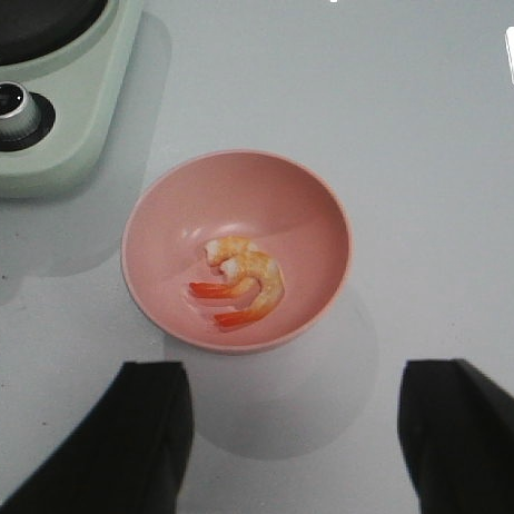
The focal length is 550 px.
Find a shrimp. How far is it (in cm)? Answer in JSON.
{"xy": [257, 266], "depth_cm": 35.8}
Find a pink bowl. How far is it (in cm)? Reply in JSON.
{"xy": [262, 197], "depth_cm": 36.9}
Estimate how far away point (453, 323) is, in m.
0.36
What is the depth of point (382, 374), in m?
0.35
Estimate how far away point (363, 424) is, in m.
0.33
